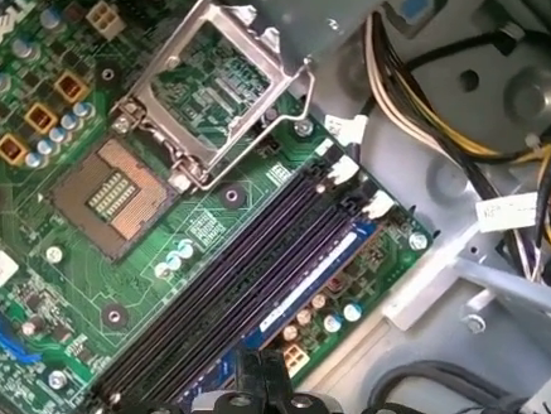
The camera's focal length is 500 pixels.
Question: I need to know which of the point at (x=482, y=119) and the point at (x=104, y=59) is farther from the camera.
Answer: The point at (x=482, y=119).

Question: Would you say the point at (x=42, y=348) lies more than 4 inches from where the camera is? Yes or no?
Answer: Yes.

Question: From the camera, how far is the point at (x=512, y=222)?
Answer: ~8.2 inches.

